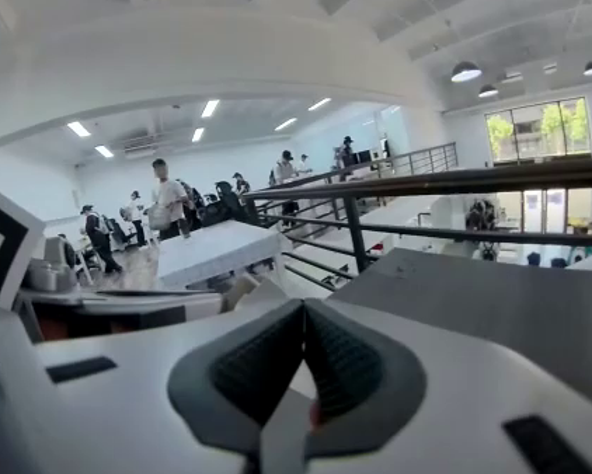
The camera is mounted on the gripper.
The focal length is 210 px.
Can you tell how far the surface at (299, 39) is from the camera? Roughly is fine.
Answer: 2.2 m
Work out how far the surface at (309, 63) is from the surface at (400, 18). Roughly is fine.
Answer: 2.3 m
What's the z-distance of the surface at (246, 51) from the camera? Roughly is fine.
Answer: 1.9 m
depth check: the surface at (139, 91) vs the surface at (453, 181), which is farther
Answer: the surface at (139, 91)
